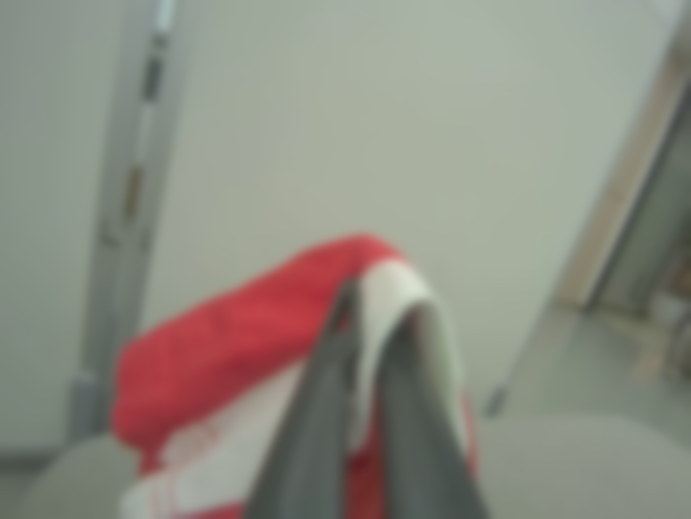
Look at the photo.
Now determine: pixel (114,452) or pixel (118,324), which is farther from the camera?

Pixel (118,324) is deeper.

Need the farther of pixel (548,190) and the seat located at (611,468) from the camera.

Pixel (548,190) is more distant.

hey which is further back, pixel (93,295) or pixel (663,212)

It would be pixel (663,212).

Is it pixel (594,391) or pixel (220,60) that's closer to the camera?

The closer one is pixel (220,60).

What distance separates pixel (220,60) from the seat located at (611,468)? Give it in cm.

86.2 cm

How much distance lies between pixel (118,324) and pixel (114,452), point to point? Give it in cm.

I'd say 26.9 cm.

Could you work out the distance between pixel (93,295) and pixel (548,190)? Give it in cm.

Just about 93.0 cm.

